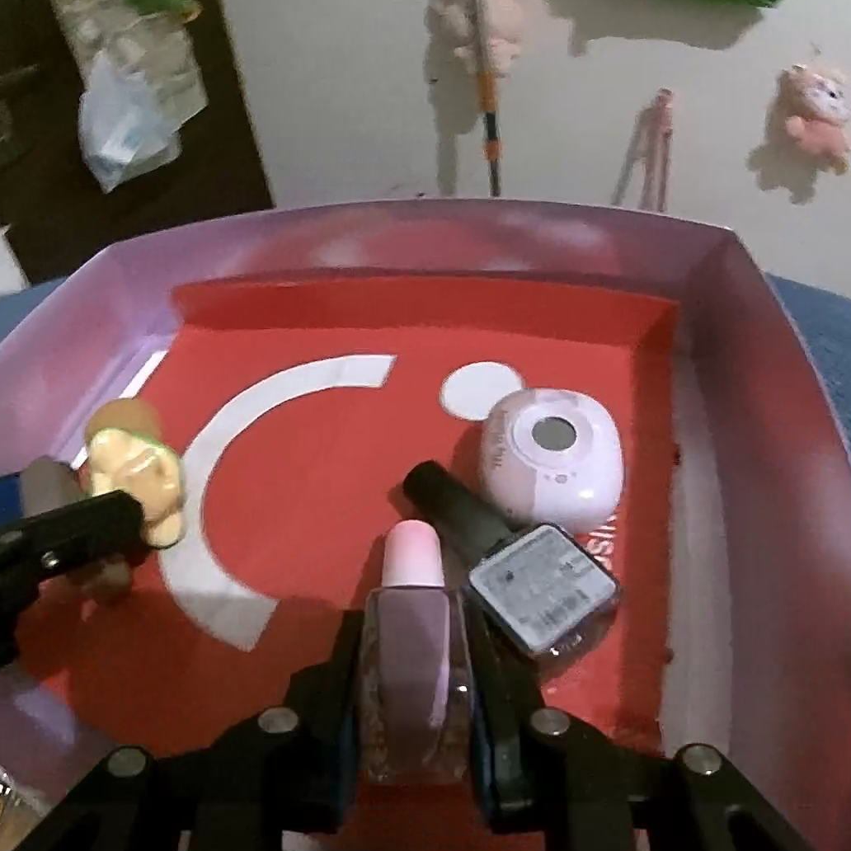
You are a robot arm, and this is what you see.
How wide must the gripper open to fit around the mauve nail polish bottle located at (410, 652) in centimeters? 2.1 cm.
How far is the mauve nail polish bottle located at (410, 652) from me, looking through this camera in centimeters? 9.4 cm.
